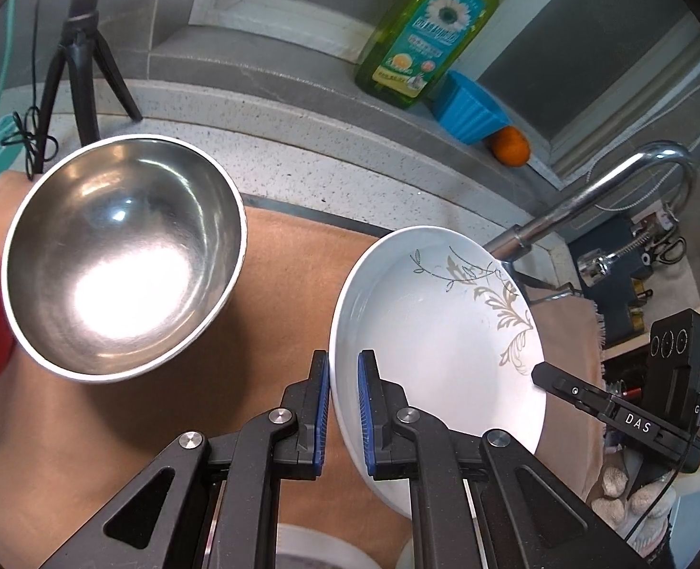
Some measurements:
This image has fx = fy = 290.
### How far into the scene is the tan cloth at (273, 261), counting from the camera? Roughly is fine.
22 cm.

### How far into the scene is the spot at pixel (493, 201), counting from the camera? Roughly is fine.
43 cm.

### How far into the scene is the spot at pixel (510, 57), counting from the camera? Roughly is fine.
31 cm.

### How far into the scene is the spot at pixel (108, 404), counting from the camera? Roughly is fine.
12 cm.

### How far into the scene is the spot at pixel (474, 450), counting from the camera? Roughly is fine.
7 cm.

